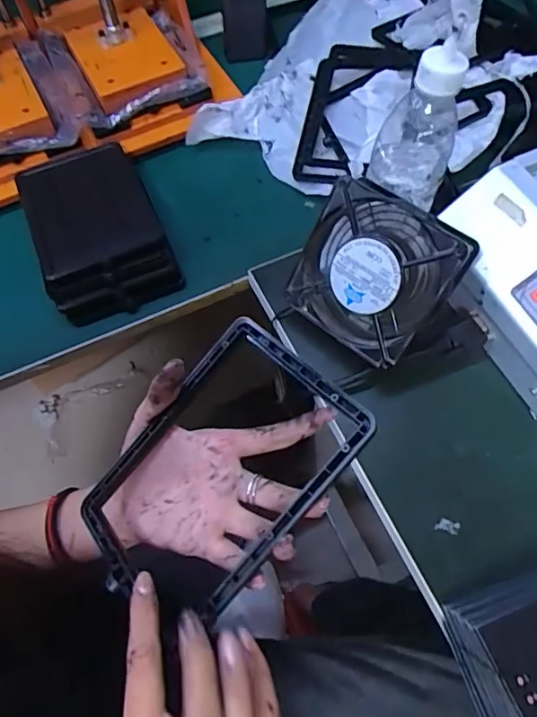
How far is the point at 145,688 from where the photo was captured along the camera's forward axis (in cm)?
24.3

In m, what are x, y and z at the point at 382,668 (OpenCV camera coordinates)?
(0.112, 0.304, 0.500)

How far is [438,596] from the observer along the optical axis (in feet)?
1.184

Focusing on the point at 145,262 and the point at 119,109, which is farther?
the point at 119,109

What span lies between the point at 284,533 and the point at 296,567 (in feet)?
2.885

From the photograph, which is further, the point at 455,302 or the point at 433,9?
the point at 433,9

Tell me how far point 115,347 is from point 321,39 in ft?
2.607

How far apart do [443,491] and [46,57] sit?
25.12 inches

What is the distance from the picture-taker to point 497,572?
1.208ft

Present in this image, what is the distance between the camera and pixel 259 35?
0.727 m

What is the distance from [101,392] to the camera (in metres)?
1.296

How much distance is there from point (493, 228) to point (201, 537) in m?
0.311

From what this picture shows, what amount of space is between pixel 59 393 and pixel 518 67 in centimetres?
112.9

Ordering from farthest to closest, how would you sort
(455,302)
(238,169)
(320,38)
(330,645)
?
(320,38)
(238,169)
(330,645)
(455,302)

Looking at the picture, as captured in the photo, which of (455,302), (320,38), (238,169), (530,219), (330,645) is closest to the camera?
(530,219)

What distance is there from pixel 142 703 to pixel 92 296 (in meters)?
0.346

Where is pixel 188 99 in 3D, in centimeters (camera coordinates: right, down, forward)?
(-9.3, -29.9, 59.0)

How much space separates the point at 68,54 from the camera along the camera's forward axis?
591 millimetres

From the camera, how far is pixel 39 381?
4.016 ft

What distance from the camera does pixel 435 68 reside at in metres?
0.348

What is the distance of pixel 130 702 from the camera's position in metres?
0.241

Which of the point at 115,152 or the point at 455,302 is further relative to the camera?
the point at 115,152

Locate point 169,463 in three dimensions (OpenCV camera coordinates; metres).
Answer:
(-0.065, 0.068, 0.334)
